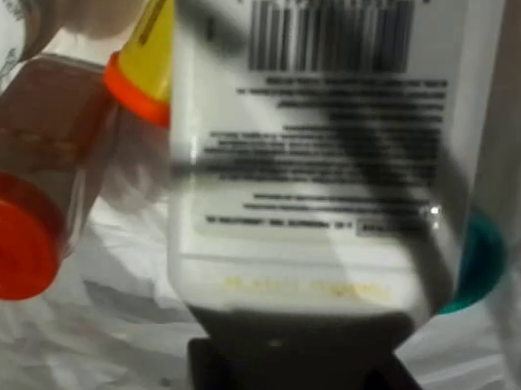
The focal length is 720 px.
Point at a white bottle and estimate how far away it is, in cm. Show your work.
Location: (337, 36)
Edge pixels: (174, 190), (468, 199)
Size in pixels = √((468 − 174)² + (199 − 190)²) = 294 px
True size ≈ 5.4 cm
Distance = focal length × true size / size in pixels = 720 × 5.4 / 294 = 13.2 cm
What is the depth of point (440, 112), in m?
0.126
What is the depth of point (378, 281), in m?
0.138
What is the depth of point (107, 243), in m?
0.357
